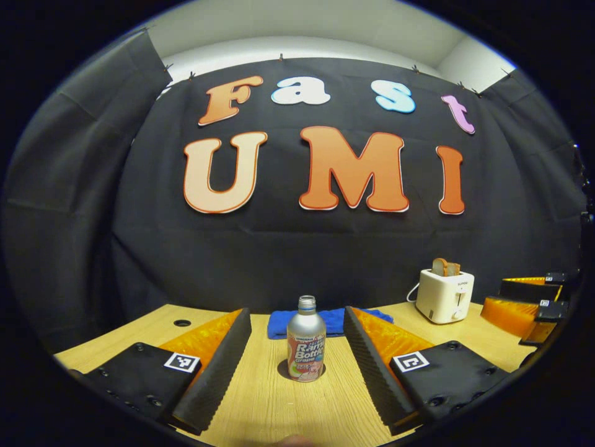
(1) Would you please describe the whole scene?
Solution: A gripper with two open jaws is over a wooden table, with a metallic bottle standing between them and a blue cloth behind it. A white toaster with bread in it sits to the right, near another orange and black device. Black curtains hang behind, with colourful letters spelling "Fast UMI".
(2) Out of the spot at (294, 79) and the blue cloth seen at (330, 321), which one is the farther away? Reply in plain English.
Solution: Looking at the spot at (294, 79) and the blue cloth seen at (330, 321), the one further back is the spot at (294, 79).
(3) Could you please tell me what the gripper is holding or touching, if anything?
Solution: The gripper does not appear to be holding anything; its jaws are open on either side of a bottle.
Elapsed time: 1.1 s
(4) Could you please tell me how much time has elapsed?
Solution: 1.1 seconds
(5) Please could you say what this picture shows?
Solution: It shows a wide-angle view of an open gripper facing a bottle on a wooden table, with a toaster to the right and large letters on a black backdrop.
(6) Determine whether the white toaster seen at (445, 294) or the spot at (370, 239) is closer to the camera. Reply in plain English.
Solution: Of the white toaster seen at (445, 294) and the spot at (370, 239), the lower depth value goes to the white toaster seen at (445, 294).
